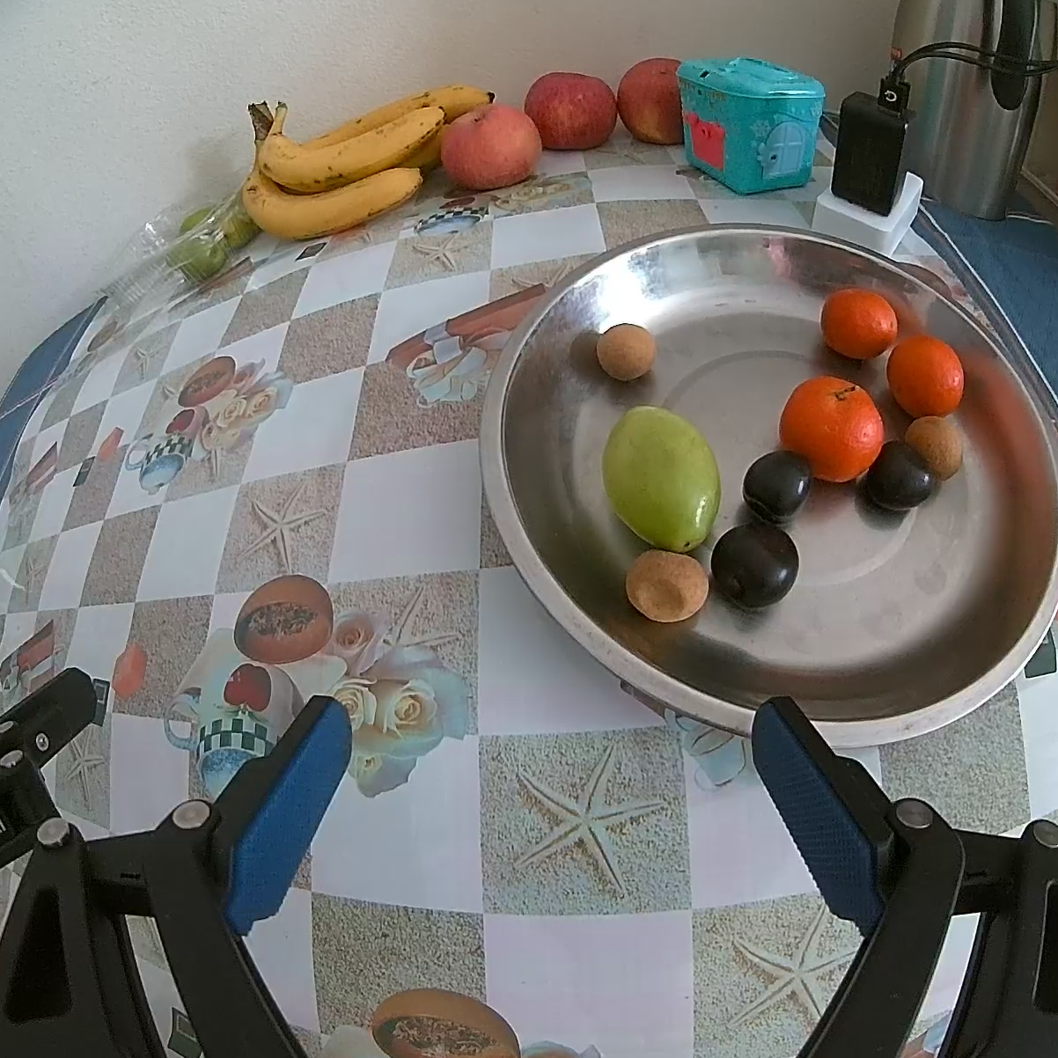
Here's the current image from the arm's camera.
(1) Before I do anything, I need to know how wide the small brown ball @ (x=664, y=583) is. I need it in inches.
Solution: 1.0 inches
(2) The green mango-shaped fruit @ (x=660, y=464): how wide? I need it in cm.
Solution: 4.1 centimetres
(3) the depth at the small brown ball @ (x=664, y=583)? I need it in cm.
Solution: 16.4 centimetres
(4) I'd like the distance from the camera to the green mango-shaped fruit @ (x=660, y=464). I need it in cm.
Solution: 16.6 centimetres
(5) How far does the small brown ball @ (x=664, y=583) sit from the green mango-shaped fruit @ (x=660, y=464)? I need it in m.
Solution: 0.037 metres
